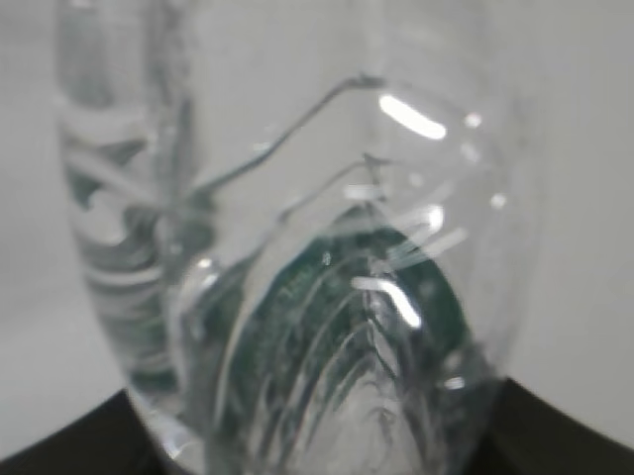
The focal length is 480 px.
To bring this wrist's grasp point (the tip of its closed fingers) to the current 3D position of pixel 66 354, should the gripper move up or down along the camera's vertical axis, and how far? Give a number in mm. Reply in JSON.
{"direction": "down", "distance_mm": 42}

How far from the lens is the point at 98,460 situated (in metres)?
0.06

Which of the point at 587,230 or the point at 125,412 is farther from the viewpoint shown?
the point at 587,230

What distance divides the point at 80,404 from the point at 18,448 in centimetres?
3.5

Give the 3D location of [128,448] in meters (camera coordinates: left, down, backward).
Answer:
(0.025, 0.030, -0.064)

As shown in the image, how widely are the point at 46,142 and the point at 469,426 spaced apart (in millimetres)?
218

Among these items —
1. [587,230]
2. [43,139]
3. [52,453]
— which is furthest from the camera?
[587,230]

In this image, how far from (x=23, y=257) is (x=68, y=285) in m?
0.03

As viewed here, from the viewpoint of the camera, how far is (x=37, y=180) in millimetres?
220

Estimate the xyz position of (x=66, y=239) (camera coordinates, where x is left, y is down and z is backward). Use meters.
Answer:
(0.122, 0.010, -0.237)

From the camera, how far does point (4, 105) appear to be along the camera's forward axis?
202 mm

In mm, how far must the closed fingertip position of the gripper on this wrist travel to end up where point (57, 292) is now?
170

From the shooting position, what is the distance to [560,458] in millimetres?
60

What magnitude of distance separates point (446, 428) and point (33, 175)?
0.21 meters

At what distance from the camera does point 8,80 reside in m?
0.20

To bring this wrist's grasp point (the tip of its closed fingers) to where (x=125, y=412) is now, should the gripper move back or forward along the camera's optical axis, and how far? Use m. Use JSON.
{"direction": "back", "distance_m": 0.047}

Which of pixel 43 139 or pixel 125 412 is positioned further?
pixel 43 139

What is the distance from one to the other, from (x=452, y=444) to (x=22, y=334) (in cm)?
21.2

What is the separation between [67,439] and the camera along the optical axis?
0.221 feet

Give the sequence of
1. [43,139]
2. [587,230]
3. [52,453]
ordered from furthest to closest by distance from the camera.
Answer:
[587,230] → [43,139] → [52,453]

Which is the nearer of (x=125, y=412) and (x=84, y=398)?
(x=125, y=412)

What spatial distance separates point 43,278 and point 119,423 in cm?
18.5

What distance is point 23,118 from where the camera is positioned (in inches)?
8.26

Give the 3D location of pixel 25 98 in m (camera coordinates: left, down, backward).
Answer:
(0.126, -0.052, -0.209)

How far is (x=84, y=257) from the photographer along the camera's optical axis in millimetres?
245

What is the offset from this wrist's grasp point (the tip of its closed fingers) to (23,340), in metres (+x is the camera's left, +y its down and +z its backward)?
(0.133, 0.030, -0.102)

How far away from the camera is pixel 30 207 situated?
21.8cm
